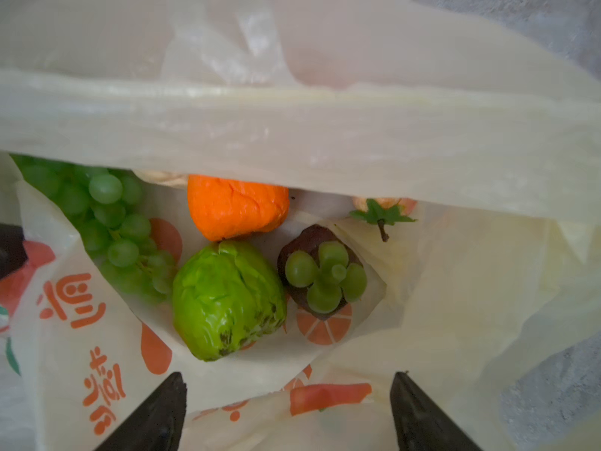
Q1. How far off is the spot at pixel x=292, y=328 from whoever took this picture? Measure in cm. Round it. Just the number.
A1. 19

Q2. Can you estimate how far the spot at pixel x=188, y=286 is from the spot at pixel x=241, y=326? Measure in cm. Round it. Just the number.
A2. 4

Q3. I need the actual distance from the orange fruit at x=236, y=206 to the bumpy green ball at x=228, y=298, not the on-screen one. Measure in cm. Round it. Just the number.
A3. 5

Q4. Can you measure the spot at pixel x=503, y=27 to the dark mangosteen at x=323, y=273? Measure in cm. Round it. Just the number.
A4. 30

